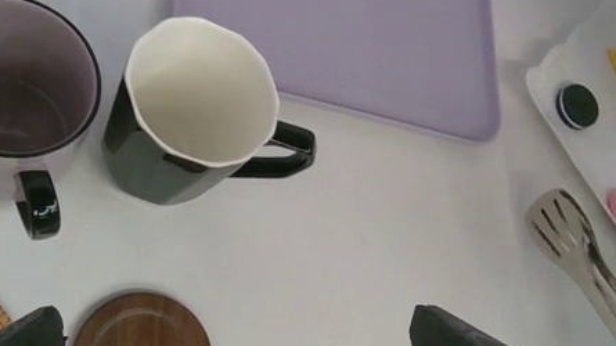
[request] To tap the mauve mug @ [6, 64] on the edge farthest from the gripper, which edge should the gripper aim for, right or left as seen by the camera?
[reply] left
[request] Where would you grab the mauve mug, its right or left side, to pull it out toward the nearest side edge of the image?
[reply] left
